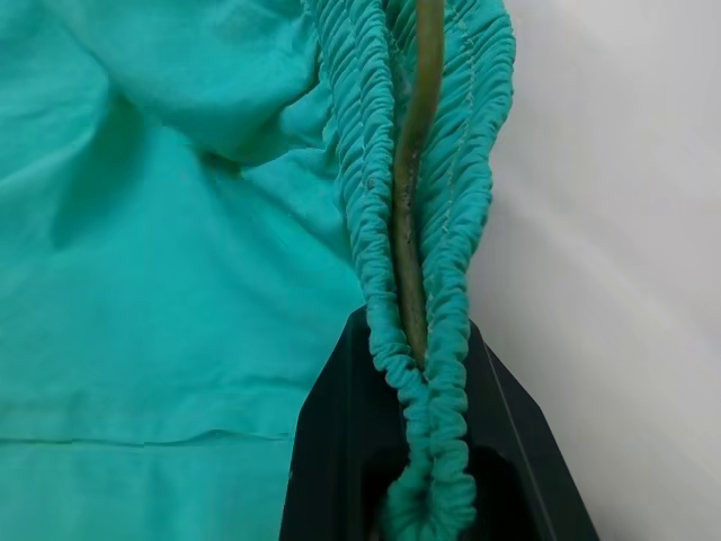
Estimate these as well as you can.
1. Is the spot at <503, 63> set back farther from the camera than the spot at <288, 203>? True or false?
False
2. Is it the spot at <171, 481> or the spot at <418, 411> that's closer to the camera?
spot at <418, 411>
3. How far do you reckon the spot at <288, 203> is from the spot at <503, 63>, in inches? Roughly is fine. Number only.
2
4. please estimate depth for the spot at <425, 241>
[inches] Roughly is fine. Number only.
3
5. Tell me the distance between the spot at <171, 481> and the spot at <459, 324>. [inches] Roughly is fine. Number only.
3
